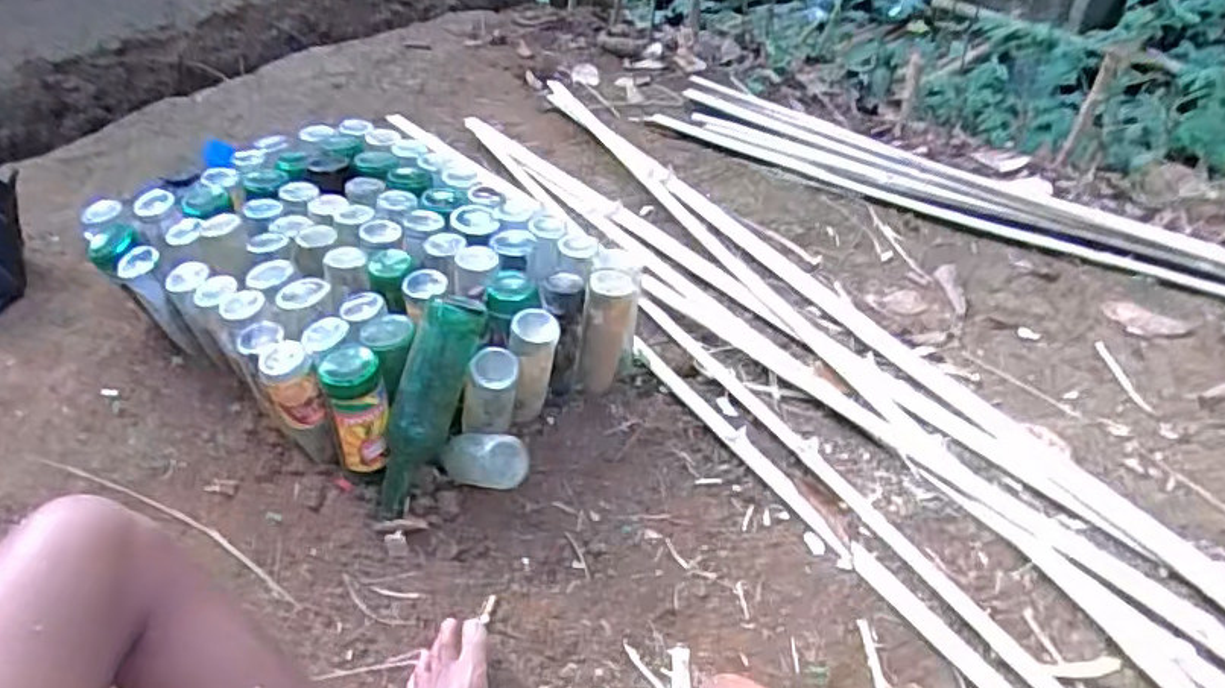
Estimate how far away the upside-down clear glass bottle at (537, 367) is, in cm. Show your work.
Endpoints: (537, 308), (521, 426)
Real size ≈ 15.2 cm
Size in pixels = √((537 - 521)² + (426 - 308)²) = 119 px
Focal length ≈ 860 px
Depth = focal length × real size / size in pixels = 860 × 15.2 / 119 = 109.8 cm
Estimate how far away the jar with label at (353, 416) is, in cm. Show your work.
Endpoints: (342, 344), (375, 473)
Real size ≈ 15.8 cm
Size in pixels = √((375 - 342)² + (473 - 344)²) = 133 px
Depth = focal length × real size / size in pixels = 860 × 15.8 / 133 = 102.2 cm
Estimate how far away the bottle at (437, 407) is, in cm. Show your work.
Endpoints: (460, 297), (387, 520)
Real size ≈ 27.8 cm
Size in pixels = √((460 - 387)² + (520 - 297)²) = 235 px
Depth = focal length × real size / size in pixels = 860 × 27.8 / 235 = 101.7 cm
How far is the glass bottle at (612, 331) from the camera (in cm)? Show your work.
Endpoints: (615, 269), (603, 393)
Real size ≈ 16.7 cm
Size in pixels = √((615 - 603)² + (393 - 269)²) = 125 px
Depth = focal length × real size / size in pixels = 860 × 16.7 / 125 = 114.9 cm
